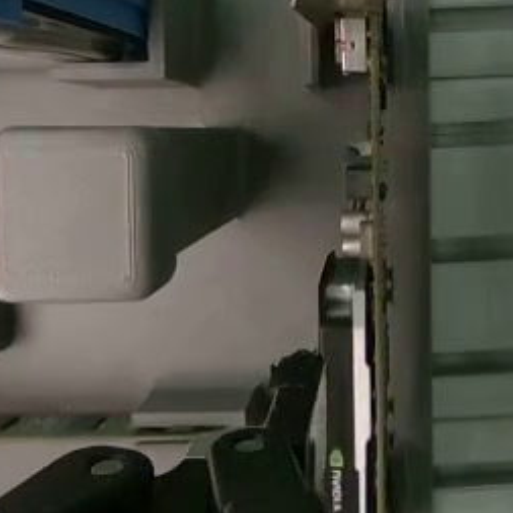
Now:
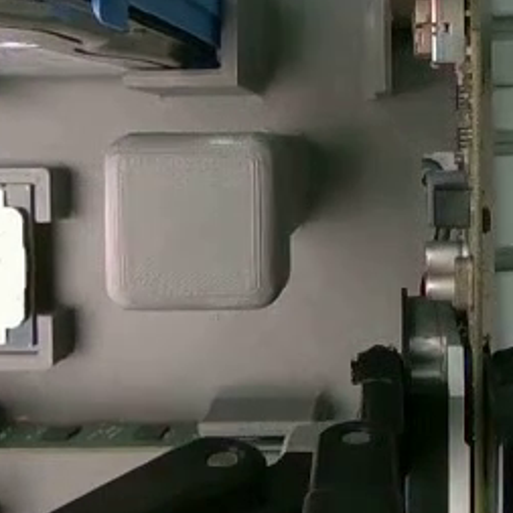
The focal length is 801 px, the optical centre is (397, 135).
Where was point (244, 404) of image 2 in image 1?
[181, 395]
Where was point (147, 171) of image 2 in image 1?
[22, 165]
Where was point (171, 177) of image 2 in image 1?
[46, 171]
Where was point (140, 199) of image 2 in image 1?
[16, 193]
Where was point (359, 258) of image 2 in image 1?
[298, 250]
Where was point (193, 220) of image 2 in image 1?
[68, 213]
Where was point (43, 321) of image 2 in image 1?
out of view
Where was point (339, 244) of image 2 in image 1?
[277, 235]
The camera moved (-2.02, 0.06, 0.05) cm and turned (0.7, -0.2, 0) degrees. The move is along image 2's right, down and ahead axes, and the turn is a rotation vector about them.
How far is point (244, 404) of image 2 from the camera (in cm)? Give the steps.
Match in image 1: (181, 395)
Lens distortion: small
With the camera's turn undone = (181, 395) rotated by (-0.7, 0.2, 0) degrees = (183, 406)
Parallax in x = 183 − 244 = -61 px
Pixels from centre = 183 − 397 = -214 px
Depth = (focal length × move right − pixels from centre × move ahead) ÷ parallax = (801 × (-2.02) − (-214) × 0.05) ÷ (-61) = (-1618.02 − (-10.7)) ÷ (-61) = -1607.32 ÷ (-61) = 26.3 cm
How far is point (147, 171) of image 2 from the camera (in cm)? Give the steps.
Match in image 1: (22, 165)
Lens distortion: small
With the camera's turn undone = (22, 165) rotated by (-0.7, 0.2, 0) degrees = (25, 175)
Parallax in x = 25 − 147 = -122 px
Pixels from centre = 25 − 397 = -372 px
Depth = (focal length × move right − pixels from centre × move ahead) ÷ parallax = (801 × (-2.02) − (-372) × 0.05) ÷ (-122) = (-1618.02 − (-18.6)) ÷ (-122) = -1599.42 ÷ (-122) = 13.1 cm
